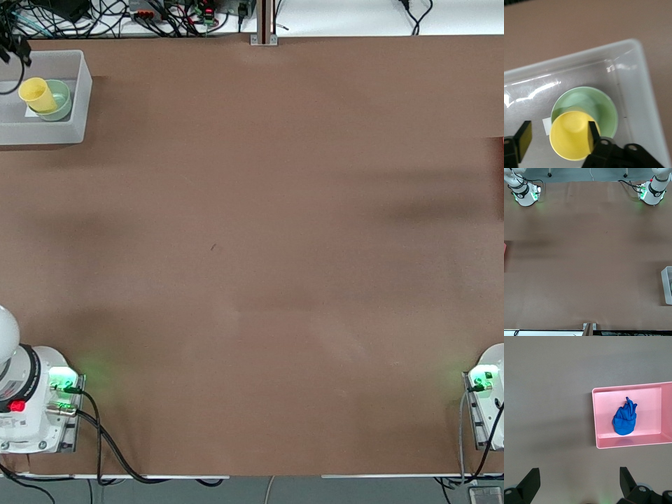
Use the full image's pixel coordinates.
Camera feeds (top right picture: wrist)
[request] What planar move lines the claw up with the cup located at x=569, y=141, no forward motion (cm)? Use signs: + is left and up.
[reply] [-1.2, -6.1]
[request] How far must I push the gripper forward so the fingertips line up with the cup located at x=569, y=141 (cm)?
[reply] 9.8
